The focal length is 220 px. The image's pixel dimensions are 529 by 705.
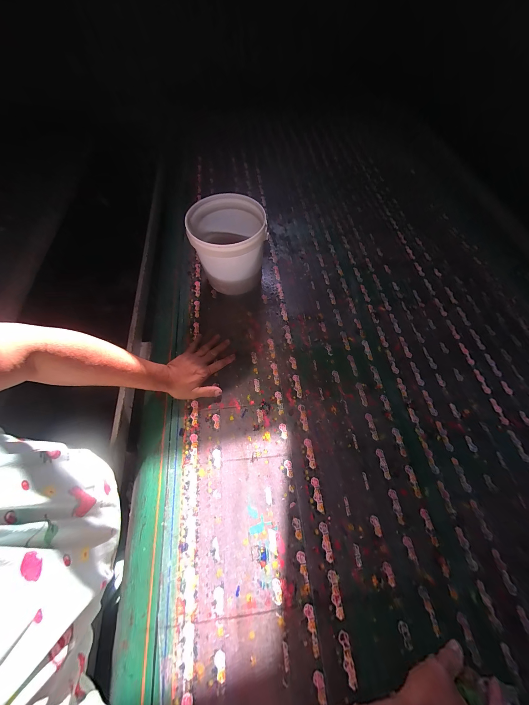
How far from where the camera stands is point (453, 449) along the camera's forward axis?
49.0 cm

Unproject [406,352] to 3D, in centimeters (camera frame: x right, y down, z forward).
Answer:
(38.0, 0.0, 60.0)

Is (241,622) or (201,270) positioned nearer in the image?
(241,622)

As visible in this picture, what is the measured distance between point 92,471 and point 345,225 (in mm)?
1002

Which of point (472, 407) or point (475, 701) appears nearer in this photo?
point (475, 701)

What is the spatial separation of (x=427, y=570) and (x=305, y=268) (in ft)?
2.514

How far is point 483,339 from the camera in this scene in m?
0.616

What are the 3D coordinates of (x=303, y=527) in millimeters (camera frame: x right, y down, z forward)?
(76, 339, 433)

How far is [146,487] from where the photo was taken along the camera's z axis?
1.532 ft

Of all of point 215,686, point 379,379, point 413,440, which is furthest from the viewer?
point 379,379

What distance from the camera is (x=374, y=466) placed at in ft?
1.570

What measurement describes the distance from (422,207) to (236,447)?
1137 mm

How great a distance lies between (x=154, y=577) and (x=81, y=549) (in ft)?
0.653

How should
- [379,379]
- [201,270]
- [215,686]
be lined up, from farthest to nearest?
[201,270]
[379,379]
[215,686]

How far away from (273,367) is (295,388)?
7.7cm

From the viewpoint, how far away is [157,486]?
1.532 ft

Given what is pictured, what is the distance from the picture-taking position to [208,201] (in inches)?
23.77

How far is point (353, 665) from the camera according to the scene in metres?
0.355

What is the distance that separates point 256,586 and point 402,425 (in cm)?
42.9

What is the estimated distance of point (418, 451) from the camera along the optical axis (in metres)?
0.493

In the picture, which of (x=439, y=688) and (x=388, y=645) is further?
(x=388, y=645)

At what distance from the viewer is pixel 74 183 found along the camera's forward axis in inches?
41.29

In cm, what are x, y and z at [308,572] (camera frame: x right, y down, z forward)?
(7.9, 40.0, 40.6)
